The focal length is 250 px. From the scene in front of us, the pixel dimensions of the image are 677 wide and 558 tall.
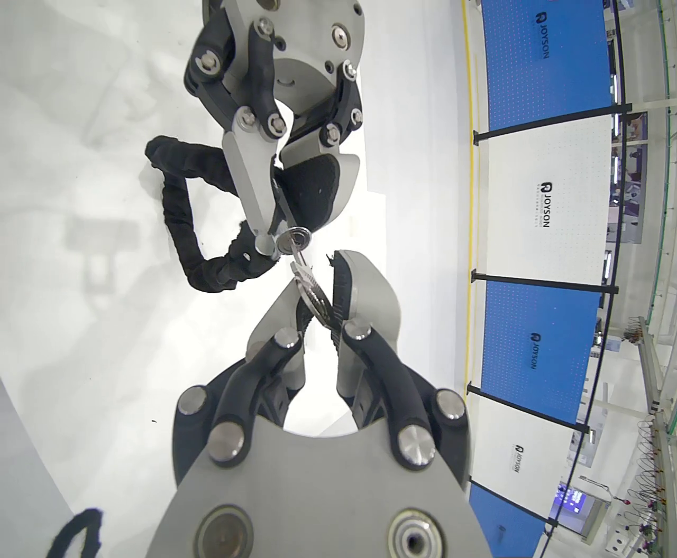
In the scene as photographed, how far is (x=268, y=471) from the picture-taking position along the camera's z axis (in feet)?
0.18

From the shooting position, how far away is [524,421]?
8.687 feet

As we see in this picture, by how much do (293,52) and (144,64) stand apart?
30.3 cm

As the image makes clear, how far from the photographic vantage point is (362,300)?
0.09m

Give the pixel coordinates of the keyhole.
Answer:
(300, 235)

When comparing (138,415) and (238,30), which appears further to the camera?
(138,415)

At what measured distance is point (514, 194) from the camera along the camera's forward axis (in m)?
2.38

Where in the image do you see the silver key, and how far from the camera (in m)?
[314,297], 0.107 m

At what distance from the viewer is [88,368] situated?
277 mm

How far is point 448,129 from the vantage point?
209.0cm

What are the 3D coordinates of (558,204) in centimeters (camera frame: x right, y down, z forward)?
(210.1, -60.0, 213.2)

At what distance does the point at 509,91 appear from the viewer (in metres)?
2.30

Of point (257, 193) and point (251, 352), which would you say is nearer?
point (251, 352)

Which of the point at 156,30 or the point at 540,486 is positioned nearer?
the point at 156,30

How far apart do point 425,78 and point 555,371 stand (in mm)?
2955

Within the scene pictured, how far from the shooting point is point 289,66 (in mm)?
114

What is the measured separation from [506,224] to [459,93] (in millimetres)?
1346

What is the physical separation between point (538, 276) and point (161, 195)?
3040 millimetres

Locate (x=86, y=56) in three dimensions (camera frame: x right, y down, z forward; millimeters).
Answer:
(-262, -233, 242)
